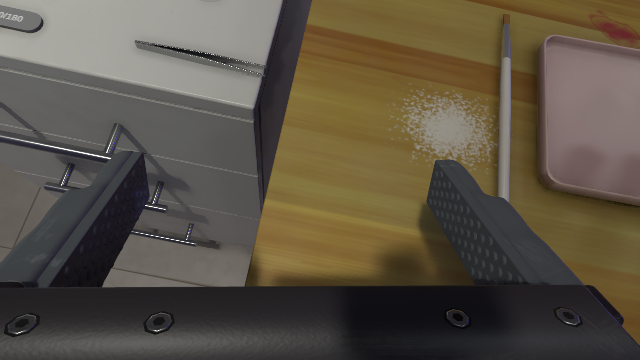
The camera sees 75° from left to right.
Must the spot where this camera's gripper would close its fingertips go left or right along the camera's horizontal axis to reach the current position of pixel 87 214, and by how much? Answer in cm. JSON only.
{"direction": "left", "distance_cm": 5.4}

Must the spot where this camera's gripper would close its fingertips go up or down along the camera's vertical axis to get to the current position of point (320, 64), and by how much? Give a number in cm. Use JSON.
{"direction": "up", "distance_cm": 8.6}

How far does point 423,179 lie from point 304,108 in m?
0.098

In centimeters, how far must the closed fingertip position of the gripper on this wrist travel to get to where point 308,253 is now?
10.9

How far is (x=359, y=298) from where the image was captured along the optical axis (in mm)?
75

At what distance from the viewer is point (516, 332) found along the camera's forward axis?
71 mm

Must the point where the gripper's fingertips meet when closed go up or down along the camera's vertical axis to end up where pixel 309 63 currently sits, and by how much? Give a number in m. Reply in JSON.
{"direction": "up", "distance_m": 0.087}

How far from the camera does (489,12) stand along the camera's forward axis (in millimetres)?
348

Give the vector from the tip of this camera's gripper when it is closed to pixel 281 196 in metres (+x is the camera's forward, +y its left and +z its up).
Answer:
(0.109, 0.015, -0.012)

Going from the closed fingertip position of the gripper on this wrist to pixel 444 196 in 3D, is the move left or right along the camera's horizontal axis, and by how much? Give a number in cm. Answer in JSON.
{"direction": "right", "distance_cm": 5.6}

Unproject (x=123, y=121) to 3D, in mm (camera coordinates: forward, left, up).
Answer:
(420, 199, 59)

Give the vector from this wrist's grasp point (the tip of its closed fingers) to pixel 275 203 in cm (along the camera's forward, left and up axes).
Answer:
(10.7, 1.9, -1.6)

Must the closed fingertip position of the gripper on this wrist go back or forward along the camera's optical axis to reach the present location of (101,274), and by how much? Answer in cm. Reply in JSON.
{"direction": "back", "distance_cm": 4.6}

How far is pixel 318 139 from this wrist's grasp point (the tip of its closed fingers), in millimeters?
130

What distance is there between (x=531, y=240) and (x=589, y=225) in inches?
8.53

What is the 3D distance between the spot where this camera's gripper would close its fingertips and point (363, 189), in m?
0.124

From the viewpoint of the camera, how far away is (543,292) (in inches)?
3.15

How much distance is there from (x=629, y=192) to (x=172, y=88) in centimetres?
35.8

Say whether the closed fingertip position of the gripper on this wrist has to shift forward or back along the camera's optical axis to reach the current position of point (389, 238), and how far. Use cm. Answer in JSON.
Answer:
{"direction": "forward", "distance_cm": 10.8}

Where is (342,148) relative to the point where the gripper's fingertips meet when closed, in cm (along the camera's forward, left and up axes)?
(12.6, -2.6, 2.1)
